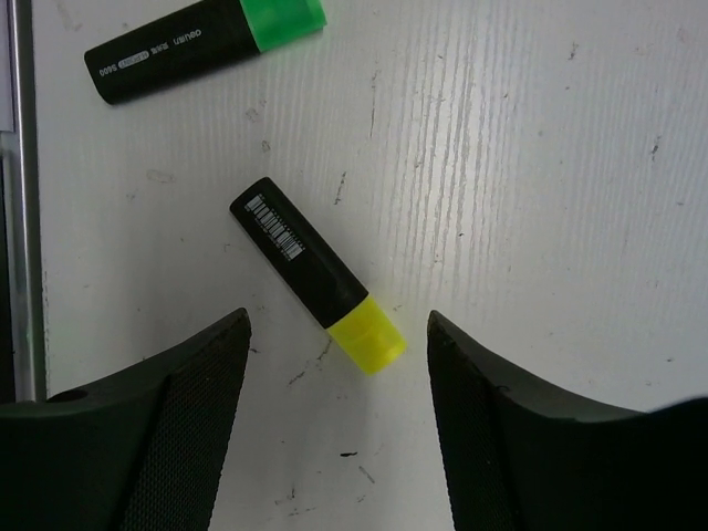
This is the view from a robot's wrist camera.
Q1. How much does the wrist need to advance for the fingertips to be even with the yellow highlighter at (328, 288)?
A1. 3.9 centimetres

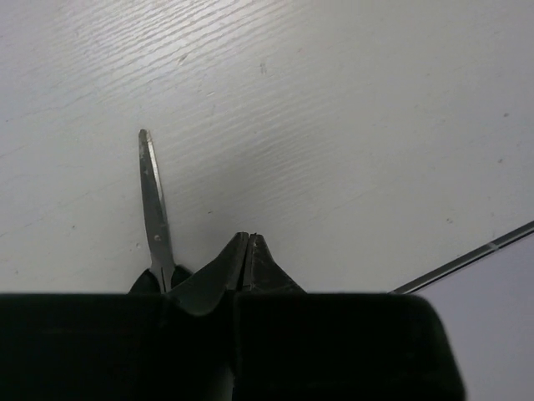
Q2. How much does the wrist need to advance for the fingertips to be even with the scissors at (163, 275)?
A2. 2.5 centimetres

